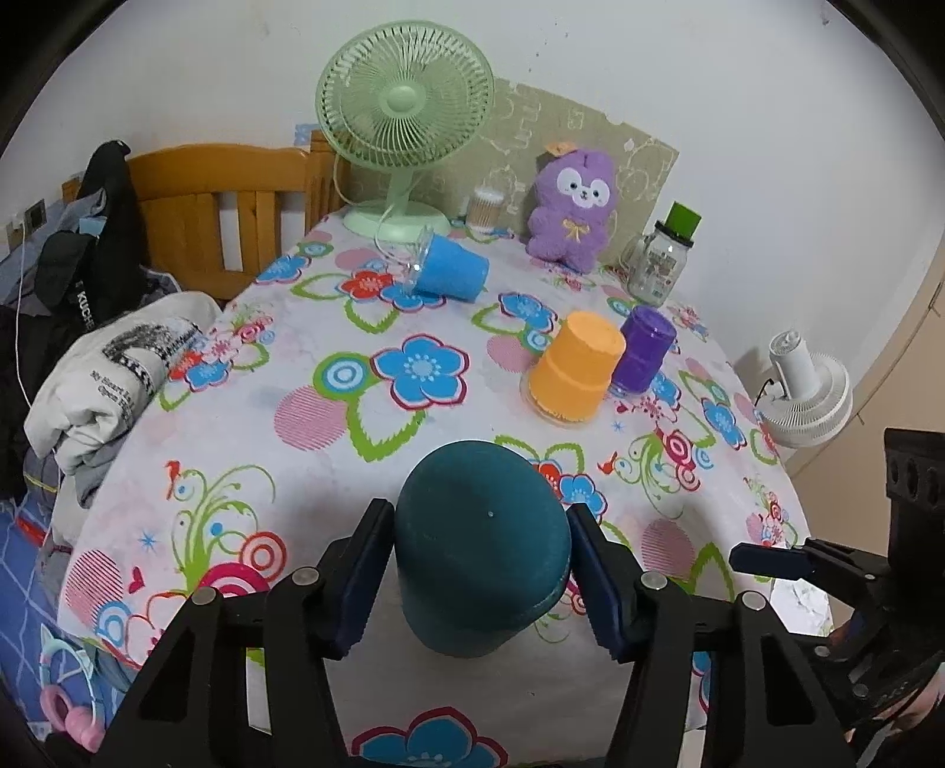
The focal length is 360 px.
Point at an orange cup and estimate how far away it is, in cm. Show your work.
Pixel: (569, 382)
Edges: (549, 414), (605, 319)
Apparent size = sqrt((605 - 549)^2 + (414 - 319)^2) = 110 px
Physical size ≈ 9.2 cm
Depth = focal length * physical size / apparent size = 360 * 9.2 / 110 = 30.1 cm
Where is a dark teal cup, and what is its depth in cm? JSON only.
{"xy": [480, 526], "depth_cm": 10.0}
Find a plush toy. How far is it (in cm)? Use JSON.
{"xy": [576, 188], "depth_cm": 48.3}
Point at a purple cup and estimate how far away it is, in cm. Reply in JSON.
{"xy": [648, 331], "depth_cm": 31.5}
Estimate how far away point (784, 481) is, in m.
0.34
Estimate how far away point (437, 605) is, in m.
0.10
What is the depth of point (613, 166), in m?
0.50
